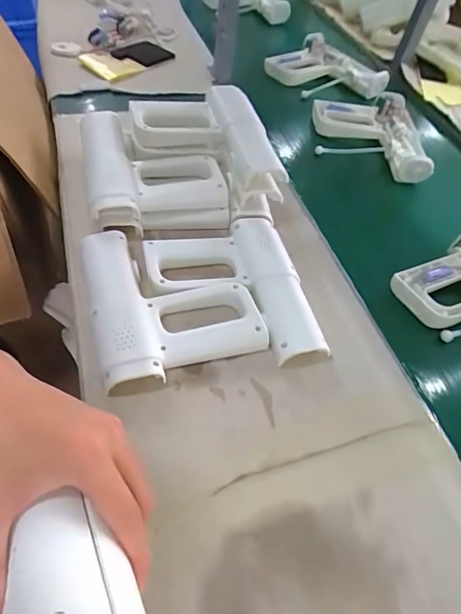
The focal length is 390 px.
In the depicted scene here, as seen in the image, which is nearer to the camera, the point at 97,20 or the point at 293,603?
the point at 293,603

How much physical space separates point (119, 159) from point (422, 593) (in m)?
0.579

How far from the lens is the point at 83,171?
1.796ft

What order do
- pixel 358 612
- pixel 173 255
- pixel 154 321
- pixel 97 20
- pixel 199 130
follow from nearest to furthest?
pixel 358 612 → pixel 154 321 → pixel 173 255 → pixel 199 130 → pixel 97 20

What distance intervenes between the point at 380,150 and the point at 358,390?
47.2cm

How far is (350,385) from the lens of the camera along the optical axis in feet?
1.417

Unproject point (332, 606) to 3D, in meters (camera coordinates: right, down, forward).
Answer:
(0.081, 0.239, 0.313)

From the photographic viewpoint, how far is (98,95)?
2.366 feet

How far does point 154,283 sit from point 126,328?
0.233ft

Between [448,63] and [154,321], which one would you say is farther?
[448,63]

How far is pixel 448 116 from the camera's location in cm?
81.8

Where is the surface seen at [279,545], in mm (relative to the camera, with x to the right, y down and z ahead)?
(42, 206, 338)

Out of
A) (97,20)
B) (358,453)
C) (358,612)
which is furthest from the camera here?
(97,20)

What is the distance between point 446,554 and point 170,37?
3.433 feet

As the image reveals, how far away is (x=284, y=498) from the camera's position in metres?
0.361

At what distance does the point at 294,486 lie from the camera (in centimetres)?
36.7

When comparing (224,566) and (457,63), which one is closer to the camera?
(224,566)

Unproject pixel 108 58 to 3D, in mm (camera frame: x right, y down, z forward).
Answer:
(-253, -515, 814)

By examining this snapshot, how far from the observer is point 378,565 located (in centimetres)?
33.2

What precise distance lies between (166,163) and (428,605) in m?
0.558

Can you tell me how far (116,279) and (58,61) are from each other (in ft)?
2.071

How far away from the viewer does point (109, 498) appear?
0.221m

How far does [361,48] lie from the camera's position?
99.9 centimetres
